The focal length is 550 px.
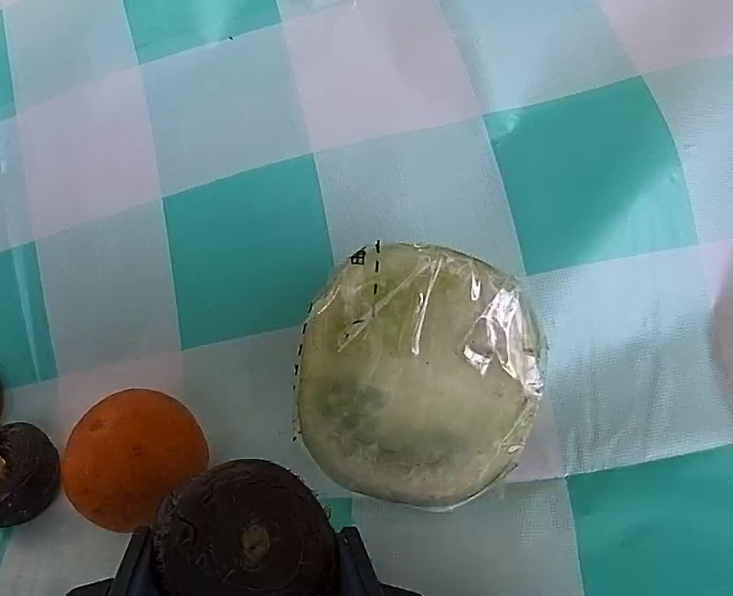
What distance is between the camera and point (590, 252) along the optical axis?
0.150m

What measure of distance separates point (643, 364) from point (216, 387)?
13.1 centimetres

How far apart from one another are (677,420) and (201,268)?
0.513 ft

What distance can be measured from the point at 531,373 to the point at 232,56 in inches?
5.91

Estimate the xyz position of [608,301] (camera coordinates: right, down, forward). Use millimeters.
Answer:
(69, -2, 147)

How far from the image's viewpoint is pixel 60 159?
0.621ft

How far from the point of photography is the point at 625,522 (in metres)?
0.120

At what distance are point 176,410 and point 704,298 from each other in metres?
0.155

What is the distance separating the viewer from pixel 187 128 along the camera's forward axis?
0.613 ft

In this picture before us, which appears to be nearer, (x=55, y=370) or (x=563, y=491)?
(x=563, y=491)

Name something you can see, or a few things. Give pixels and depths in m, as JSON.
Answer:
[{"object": "dark brown round fruit", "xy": [246, 558], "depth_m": 0.100}, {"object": "pale green wrapped fruit", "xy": [421, 375], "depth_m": 0.121}, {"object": "small dark fruit", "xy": [9, 473], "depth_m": 0.139}]

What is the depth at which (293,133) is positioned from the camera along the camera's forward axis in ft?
0.597

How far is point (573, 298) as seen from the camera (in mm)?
149

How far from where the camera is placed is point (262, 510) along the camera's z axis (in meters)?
0.106

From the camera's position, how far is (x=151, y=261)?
185 millimetres

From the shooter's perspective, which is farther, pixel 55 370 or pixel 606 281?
pixel 55 370

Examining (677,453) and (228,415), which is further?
(228,415)

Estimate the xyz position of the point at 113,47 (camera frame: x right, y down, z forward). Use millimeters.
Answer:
(-91, -104, 186)
